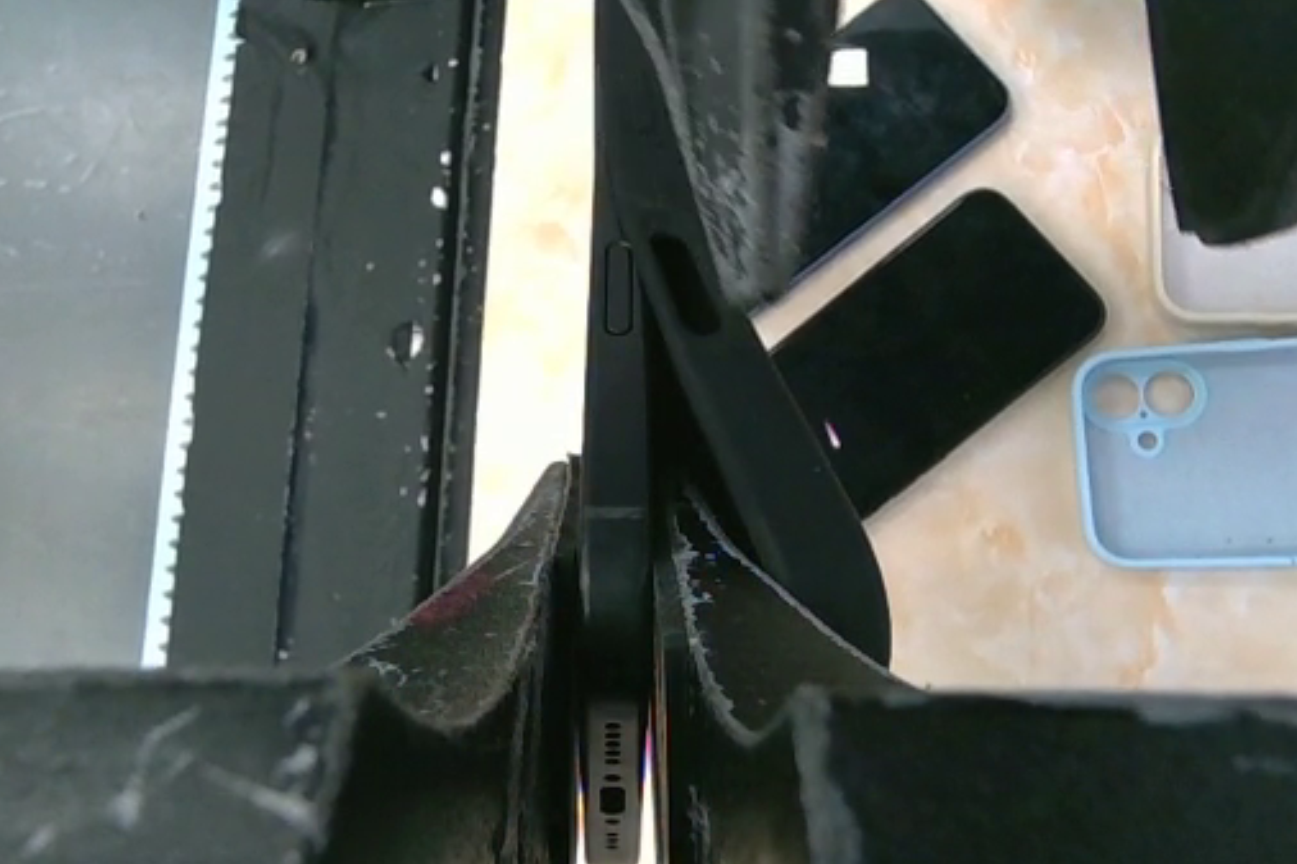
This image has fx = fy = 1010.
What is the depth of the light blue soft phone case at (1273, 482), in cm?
34.4
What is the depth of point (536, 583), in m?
0.098
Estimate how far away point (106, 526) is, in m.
0.450
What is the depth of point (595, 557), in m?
0.102
